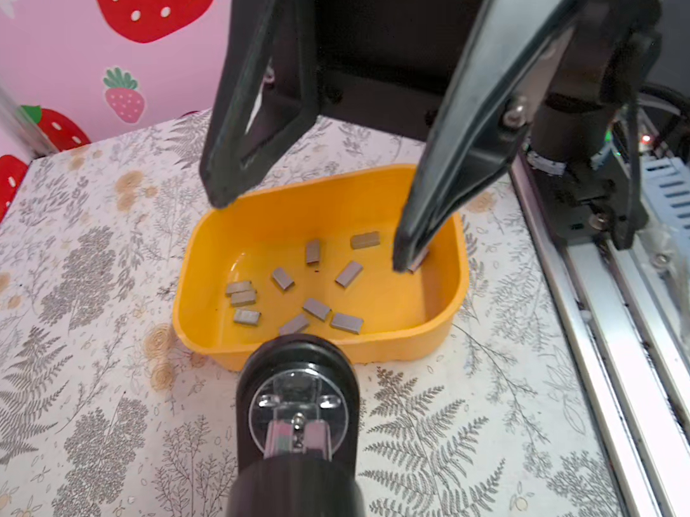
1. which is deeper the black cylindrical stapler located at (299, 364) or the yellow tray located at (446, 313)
The yellow tray
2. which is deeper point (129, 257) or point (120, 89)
Point (120, 89)
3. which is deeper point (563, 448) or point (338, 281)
Point (338, 281)
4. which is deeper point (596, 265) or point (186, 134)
Point (186, 134)
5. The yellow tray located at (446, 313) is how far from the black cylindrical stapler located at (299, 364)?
About 207 millimeters
